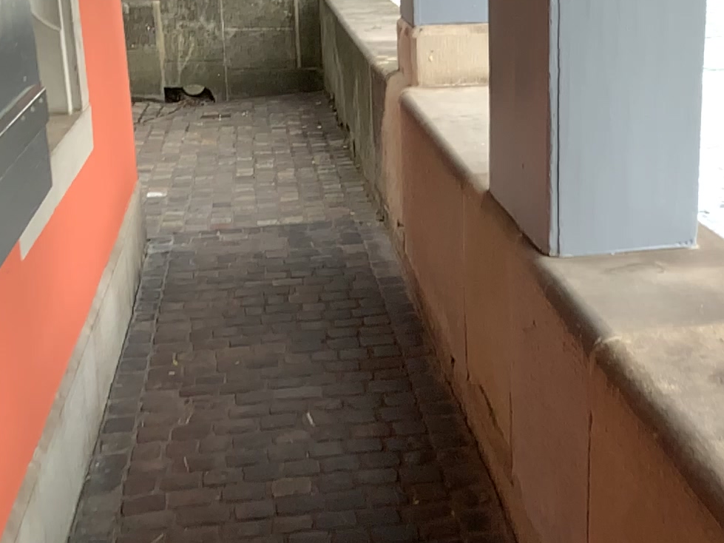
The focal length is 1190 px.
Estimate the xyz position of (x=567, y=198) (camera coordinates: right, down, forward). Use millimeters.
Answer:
(392, -138, 2236)

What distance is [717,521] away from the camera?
4.61ft

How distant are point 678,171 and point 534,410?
55 cm

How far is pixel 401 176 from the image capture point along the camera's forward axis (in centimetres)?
422

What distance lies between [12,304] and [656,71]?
4.41ft

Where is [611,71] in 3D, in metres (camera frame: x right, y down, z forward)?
(0.47, -0.38, 2.18)

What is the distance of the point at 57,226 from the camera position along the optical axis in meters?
2.96

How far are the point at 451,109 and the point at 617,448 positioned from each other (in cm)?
188

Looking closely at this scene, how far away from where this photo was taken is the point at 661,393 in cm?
170

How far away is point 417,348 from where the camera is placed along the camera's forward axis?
381cm

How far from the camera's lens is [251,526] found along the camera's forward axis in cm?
281

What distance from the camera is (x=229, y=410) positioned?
345 cm

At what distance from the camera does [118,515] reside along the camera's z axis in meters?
2.92

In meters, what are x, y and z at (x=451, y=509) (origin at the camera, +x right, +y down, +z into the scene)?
(0.21, 0.56, 2.83)

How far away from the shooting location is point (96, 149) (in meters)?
3.75
